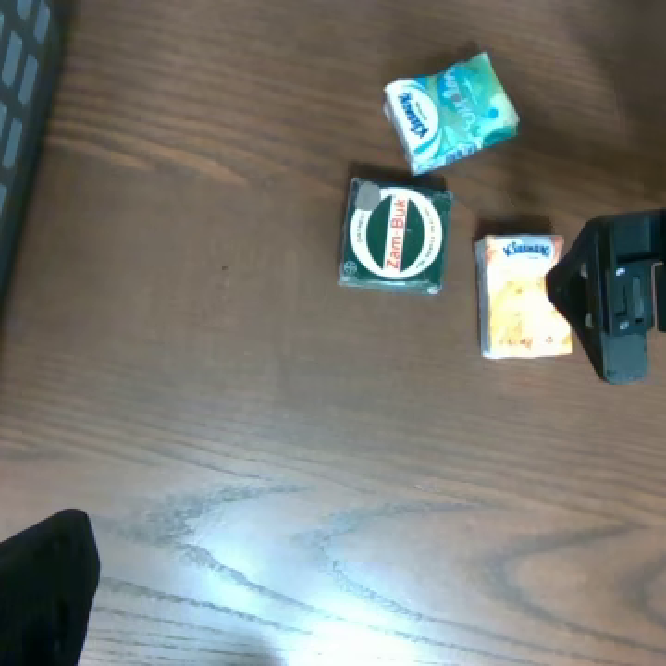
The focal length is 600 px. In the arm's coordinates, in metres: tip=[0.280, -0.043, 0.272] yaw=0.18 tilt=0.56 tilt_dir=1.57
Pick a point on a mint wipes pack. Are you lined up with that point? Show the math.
Mint wipes pack: pixel (448, 110)
Spot straight below the gripper: (328, 430)
Gap right in the picture ≈ 0.066 m
Gap up in the picture ≈ 0.192 m
Picture right, in the arm's axes = (cos(yaw), sin(yaw)) = (cos(0.18), sin(0.18)) = (0.984, 0.179)
Picture up, in the arm's axes = (-sin(yaw), cos(yaw)) = (-0.179, 0.984)
Move = gap right * picture right + gap up * picture up = 0.066 * (0.984, 0.179) + 0.192 * (-0.179, 0.984) = (0.031, 0.201) m
Target = tip + move = (0.280, -0.043) + (0.031, 0.201) = (0.311, 0.158) m
Distance to move = sqrt(0.031^2 + 0.201^2) = 0.203 m
Lined up (within 0.02 m)? 0.203 >= 0.02, so no
